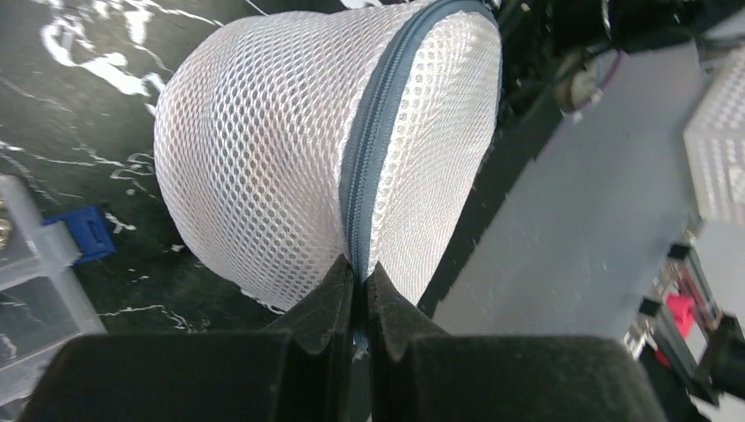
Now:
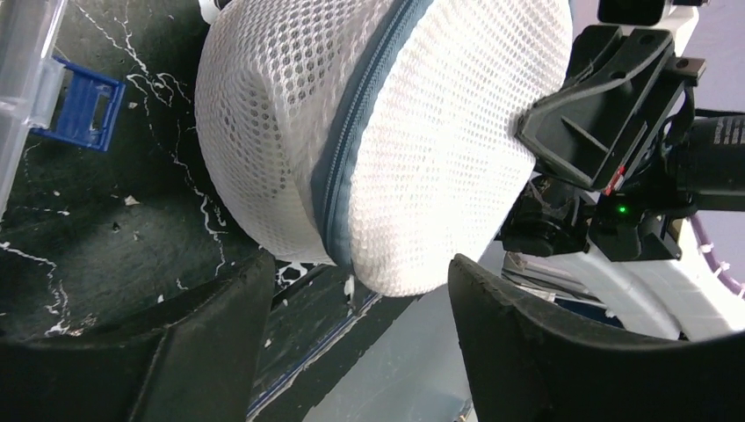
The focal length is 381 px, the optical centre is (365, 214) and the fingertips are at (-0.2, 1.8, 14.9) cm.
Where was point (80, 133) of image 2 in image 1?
[95, 249]
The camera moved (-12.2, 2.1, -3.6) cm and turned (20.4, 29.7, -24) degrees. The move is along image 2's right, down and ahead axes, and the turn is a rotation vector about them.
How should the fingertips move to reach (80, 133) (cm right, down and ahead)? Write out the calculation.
In image 1: (95, 249)
Lens distortion: small
Without the rotation = (95, 249) rotated by (-20.4, -29.7, 24) degrees = (-513, 188)
Shift in x = -513 - 80 = -593 px
Pixels from centre = -513 - 365 = -878 px
Depth = (focal length · move right - pixels from centre · move ahead) / shift = (381 · (-12.2) - (-878) · (-3.6)) / (-593) = (-4648.2 - 3160.8) / (-593) = -7809 / (-593) = 13.2 cm
Right of the camera ≈ -10.0 cm
Down from the camera ≈ -2.9 cm
From the fingertips = (right, down, depth) - fingertips = (-10.0, -2.9, 13.2) - (-0.2, 1.8, 14.9) = (-9.8, -4.7, -1.7) cm
Between the fingers? no
